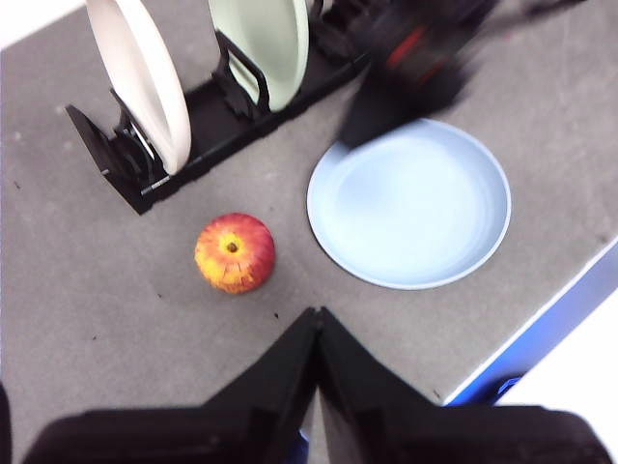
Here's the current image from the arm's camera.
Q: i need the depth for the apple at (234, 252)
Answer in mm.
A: 416 millimetres
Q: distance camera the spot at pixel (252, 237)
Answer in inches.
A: 16.7 inches
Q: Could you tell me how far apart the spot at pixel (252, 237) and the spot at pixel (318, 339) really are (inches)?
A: 12.7 inches
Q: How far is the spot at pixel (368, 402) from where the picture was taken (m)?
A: 0.078 metres
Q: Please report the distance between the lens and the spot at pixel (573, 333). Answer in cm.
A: 38.0 centimetres
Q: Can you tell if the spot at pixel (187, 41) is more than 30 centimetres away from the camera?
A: yes
